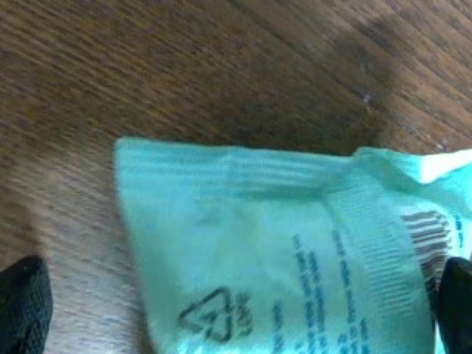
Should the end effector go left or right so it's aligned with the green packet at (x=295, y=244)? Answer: right
